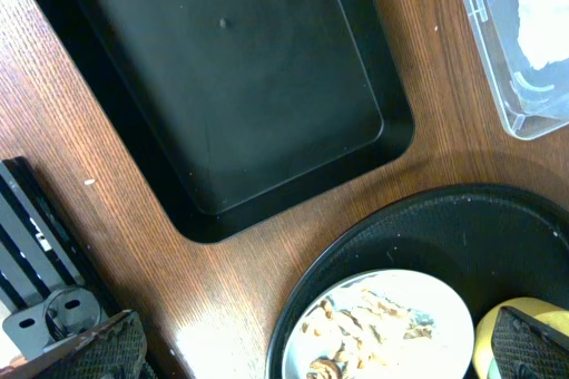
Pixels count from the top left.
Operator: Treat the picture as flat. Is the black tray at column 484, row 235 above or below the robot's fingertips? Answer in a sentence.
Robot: The black tray at column 484, row 235 appears above the robot's fingertips in the picture.
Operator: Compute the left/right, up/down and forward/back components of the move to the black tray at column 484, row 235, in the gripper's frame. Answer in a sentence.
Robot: It's 6.1 inches right, 4.2 inches down and 8.8 inches forward in the gripper's frame.
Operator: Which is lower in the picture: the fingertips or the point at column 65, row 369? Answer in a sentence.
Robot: In the picture, the point at column 65, row 369 appears lower than the fingertips.
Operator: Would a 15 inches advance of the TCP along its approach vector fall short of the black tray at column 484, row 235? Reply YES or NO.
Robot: NO
